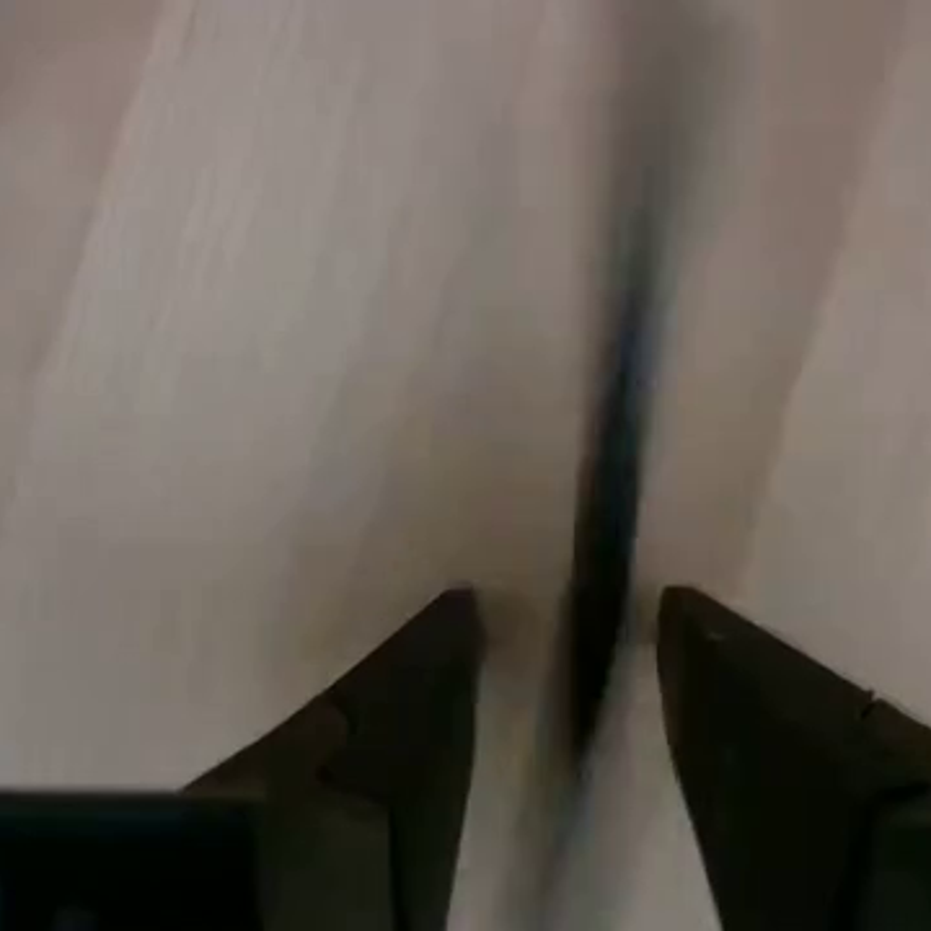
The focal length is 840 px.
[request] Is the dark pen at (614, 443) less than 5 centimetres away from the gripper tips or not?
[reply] yep
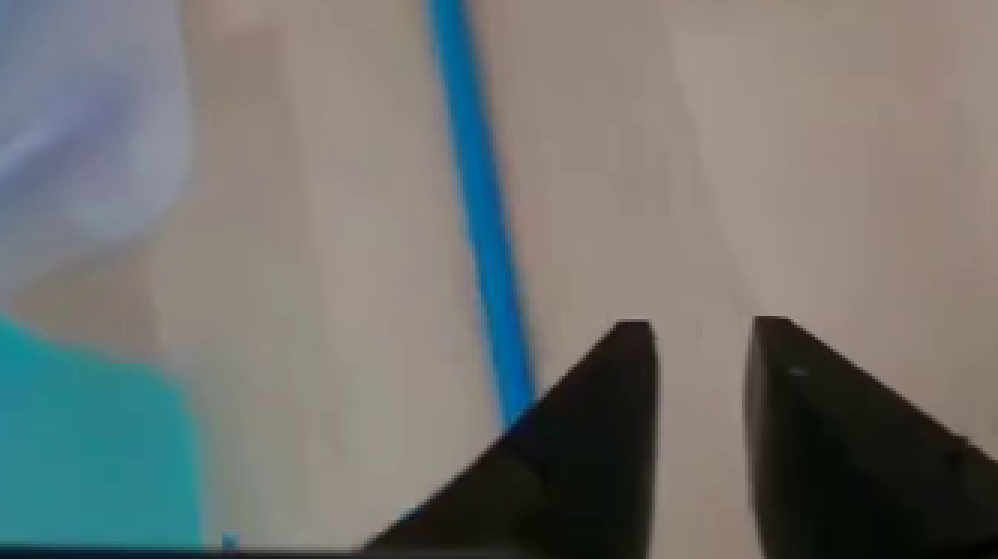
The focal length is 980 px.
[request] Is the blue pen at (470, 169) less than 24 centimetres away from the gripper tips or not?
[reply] yep
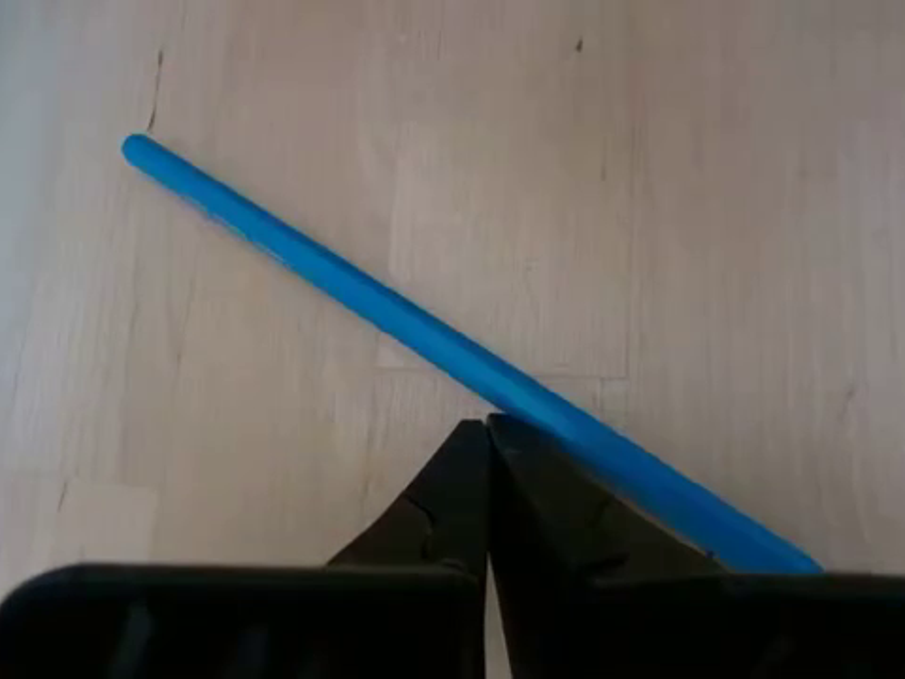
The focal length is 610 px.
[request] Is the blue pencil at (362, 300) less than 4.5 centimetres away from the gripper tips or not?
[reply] yep
